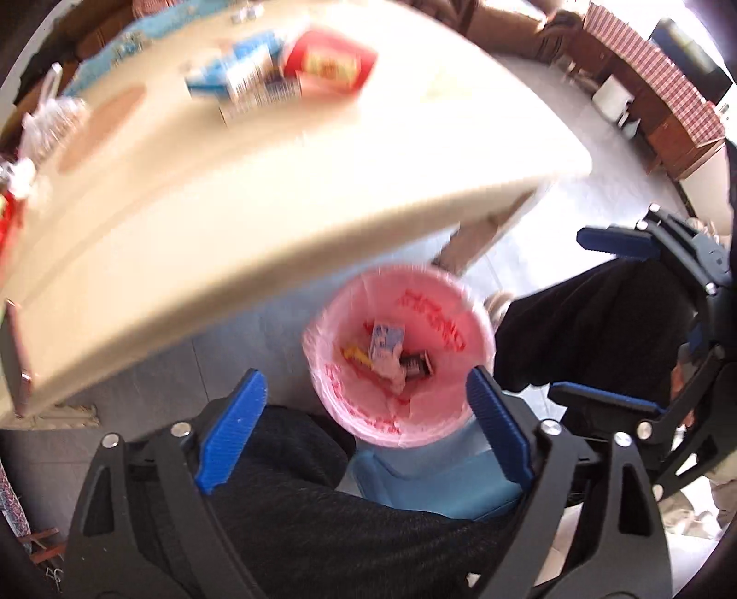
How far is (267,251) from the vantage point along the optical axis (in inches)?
7.58

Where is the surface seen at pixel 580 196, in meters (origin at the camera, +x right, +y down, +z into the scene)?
(0.858, -0.407, 0.860)

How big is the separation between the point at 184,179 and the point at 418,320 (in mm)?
464

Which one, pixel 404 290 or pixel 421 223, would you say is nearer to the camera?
pixel 421 223

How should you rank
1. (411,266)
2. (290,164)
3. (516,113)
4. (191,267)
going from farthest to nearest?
(411,266) → (516,113) → (290,164) → (191,267)

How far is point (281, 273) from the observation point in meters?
0.214

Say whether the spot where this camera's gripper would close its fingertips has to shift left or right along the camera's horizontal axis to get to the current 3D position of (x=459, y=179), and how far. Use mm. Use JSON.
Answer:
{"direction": "right", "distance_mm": 80}

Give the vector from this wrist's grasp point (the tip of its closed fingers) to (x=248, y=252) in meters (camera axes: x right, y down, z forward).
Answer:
(-0.087, -0.067, 0.060)

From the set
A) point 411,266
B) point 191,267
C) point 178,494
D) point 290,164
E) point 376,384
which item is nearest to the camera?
point 178,494

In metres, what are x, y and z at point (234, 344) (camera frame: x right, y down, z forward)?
(-0.320, 0.113, 0.615)

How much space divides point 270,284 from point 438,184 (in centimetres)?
16.3

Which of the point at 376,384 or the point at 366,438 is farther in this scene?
the point at 376,384

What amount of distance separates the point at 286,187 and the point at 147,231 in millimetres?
134

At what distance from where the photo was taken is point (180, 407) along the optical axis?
56.1 cm

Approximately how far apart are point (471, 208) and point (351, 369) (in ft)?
1.356

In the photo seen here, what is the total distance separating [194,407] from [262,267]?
1.942ft

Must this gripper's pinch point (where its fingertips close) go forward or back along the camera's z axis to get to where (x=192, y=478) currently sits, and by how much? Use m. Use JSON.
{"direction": "back", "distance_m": 0.082}

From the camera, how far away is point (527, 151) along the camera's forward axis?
24.9 centimetres

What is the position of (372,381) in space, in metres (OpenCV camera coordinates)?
(0.007, 0.179, 0.579)

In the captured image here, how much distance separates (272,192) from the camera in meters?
0.205

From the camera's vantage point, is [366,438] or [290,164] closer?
[290,164]

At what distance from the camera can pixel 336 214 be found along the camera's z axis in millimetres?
204

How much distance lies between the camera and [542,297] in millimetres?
436

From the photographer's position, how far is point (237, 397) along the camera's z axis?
0.085 meters

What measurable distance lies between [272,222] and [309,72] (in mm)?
155

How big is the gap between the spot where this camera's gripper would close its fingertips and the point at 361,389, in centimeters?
41.2

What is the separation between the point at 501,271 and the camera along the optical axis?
0.714m
